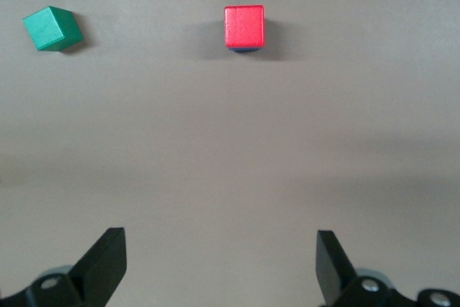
Would the gripper, opening to 15 centimetres, be too small for the block at (x=52, y=28)? Answer in JSON. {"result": false}
If we moved the block at (x=52, y=28) instead of the camera, which way sideways would it need to go to be horizontally centred in the photo? Answer in JSON. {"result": "right"}
